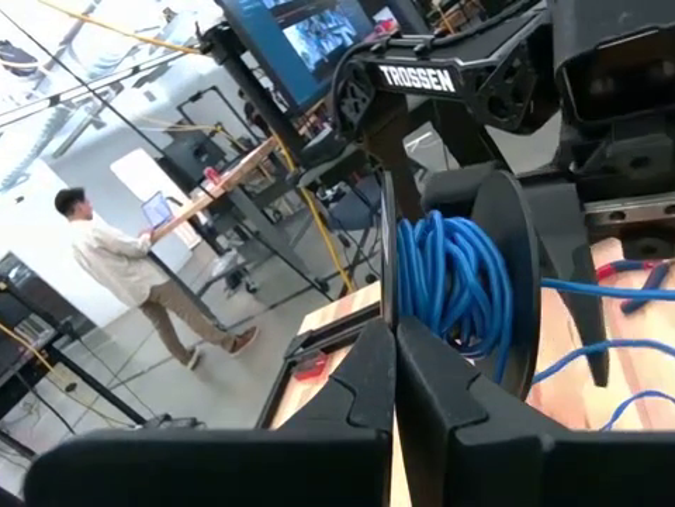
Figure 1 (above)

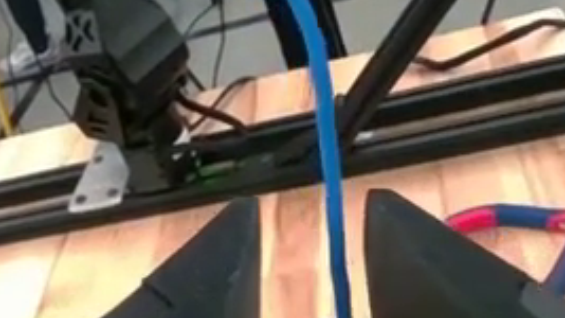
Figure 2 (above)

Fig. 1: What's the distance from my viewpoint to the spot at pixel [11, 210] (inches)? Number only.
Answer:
198.9
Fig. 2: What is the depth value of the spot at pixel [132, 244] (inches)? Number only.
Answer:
21.6
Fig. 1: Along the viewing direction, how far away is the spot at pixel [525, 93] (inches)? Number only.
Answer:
10.5
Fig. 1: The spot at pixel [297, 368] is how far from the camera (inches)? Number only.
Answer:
35.8
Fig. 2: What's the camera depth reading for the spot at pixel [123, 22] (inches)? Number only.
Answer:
19.3
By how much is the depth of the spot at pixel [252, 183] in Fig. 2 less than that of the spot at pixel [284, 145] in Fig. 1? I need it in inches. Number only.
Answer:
25.8
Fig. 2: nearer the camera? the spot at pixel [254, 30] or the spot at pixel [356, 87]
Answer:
spot at pixel [356, 87]
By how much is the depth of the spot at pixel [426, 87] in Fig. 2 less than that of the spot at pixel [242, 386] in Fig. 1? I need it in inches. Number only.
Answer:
92.0
